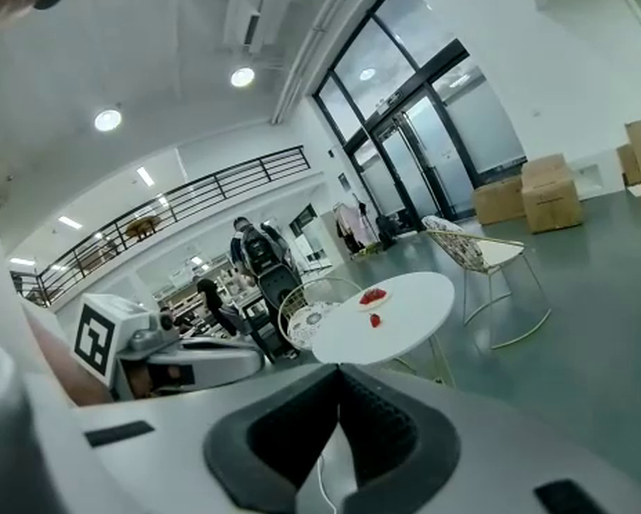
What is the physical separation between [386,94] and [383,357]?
15.402 ft

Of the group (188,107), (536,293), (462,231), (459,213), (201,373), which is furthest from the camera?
(188,107)

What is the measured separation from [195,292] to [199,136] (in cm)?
377.6

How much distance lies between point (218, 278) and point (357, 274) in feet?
10.189

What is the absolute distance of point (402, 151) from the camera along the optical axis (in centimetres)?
383.2

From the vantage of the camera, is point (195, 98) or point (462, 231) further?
point (195, 98)

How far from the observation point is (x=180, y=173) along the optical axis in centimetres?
460.8

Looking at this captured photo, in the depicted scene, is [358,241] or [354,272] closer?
[354,272]

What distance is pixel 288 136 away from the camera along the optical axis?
560.0 centimetres

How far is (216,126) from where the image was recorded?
4.685 m

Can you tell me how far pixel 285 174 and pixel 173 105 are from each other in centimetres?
344.2

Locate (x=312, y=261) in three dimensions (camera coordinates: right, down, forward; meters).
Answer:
(-0.241, 0.148, 6.505)

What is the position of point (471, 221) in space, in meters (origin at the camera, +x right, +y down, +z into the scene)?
(2.607, -0.641, 3.069)

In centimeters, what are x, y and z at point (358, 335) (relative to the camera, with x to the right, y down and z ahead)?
(11.0, 23.3, 58.9)

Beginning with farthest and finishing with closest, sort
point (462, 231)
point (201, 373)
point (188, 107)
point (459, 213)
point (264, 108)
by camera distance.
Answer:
point (264, 108), point (188, 107), point (459, 213), point (462, 231), point (201, 373)

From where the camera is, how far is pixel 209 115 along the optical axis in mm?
4525

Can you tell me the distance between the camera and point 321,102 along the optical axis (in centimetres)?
477.7

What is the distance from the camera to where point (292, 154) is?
5.517 meters

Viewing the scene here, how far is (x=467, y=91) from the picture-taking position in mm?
2332

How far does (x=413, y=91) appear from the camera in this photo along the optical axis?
2.988m

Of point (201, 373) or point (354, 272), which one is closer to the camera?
point (201, 373)

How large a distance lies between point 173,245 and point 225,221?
4.177 feet

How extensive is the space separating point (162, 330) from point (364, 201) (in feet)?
16.695
